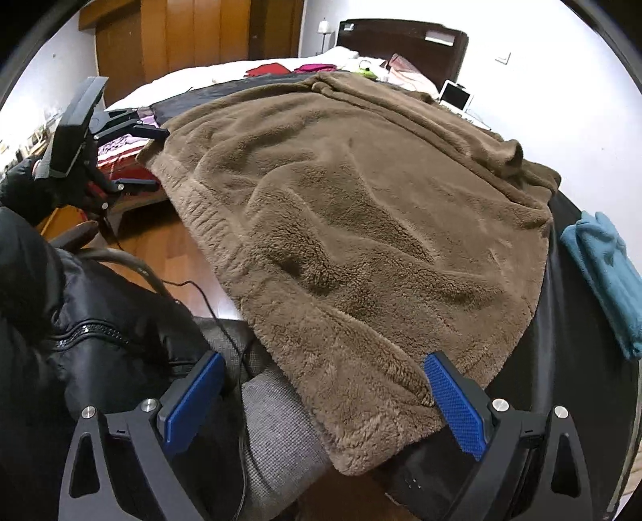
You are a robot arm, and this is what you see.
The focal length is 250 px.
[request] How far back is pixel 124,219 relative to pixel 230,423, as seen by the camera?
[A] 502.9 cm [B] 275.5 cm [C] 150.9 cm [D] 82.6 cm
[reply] [D]
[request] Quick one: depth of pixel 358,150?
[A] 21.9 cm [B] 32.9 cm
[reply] [A]
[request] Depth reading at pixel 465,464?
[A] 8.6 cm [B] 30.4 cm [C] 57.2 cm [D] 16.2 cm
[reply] [A]
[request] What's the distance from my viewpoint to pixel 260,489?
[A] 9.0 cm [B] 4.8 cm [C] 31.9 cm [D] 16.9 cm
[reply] [D]
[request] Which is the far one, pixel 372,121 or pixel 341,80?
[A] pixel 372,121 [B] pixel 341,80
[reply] [B]
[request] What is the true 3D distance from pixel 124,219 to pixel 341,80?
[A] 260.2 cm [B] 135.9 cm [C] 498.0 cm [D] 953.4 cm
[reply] [B]
